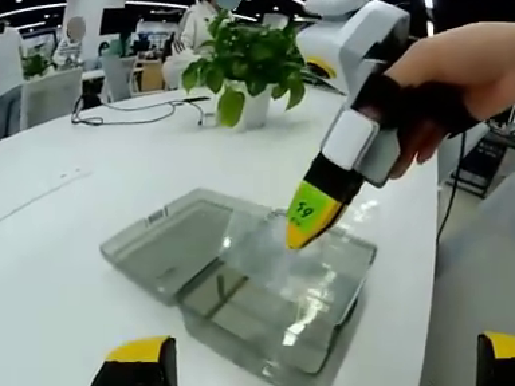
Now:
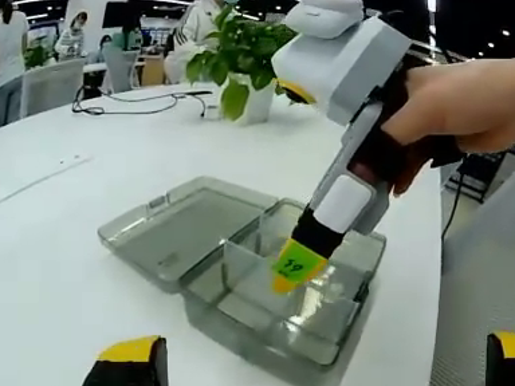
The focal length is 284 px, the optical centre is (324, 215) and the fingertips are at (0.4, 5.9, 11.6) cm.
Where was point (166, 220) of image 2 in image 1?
[165, 234]
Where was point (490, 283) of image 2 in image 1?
[482, 286]
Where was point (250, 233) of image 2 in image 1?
[245, 244]
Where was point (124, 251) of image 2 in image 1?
[124, 266]
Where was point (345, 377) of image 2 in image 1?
[335, 383]
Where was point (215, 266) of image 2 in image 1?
[211, 278]
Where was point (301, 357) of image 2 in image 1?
[290, 366]
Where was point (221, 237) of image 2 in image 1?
[218, 249]
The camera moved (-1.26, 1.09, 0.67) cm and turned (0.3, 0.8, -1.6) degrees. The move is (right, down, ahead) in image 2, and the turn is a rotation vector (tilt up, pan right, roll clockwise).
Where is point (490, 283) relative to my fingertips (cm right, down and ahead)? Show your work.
Same point in image 1: (482, 286)
Lens distortion: too large to triangulate
Depth ≈ 26.2 cm
Right of the camera ≈ 17.9 cm
Down from the camera ≈ 7.3 cm
Offset = (right, down, depth) − fingertips = (17.9, 7.3, 26.2) − (0.4, 5.9, 11.6) = (17.5, 1.4, 14.6) cm
Is that point where the fingertips would close? no
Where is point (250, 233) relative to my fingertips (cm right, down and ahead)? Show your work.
Same point in image 1: (245, 244)
Lens distortion: too large to triangulate
Depth ≈ 25.0 cm
Right of the camera ≈ -6.7 cm
Down from the camera ≈ 1.6 cm
Offset = (right, down, depth) − fingertips = (-6.7, 1.6, 25.0) − (0.4, 5.9, 11.6) = (-7.1, -4.3, 13.4) cm
Is that point where the fingertips would close? no
